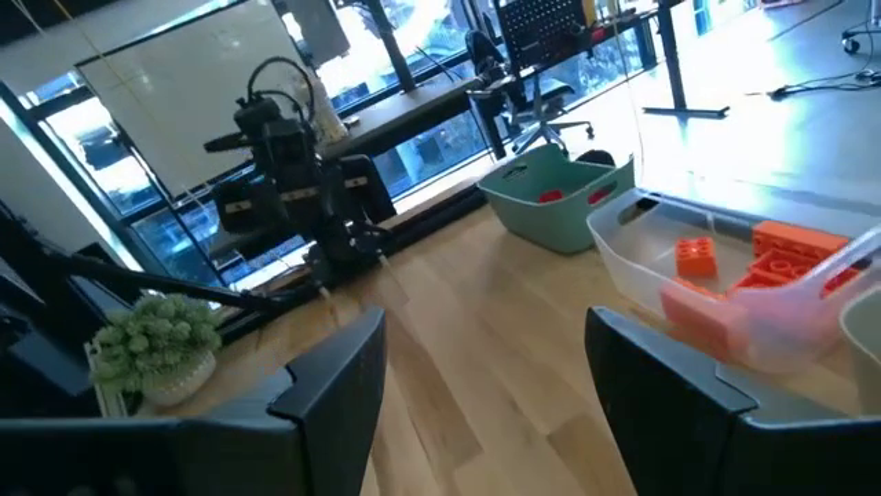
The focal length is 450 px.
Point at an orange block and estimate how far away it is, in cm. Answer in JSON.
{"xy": [695, 250], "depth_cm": 41.5}
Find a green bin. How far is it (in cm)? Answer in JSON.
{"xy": [537, 172], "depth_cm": 68.6}
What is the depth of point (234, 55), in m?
3.166
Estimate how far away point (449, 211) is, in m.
0.795
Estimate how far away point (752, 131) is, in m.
2.619
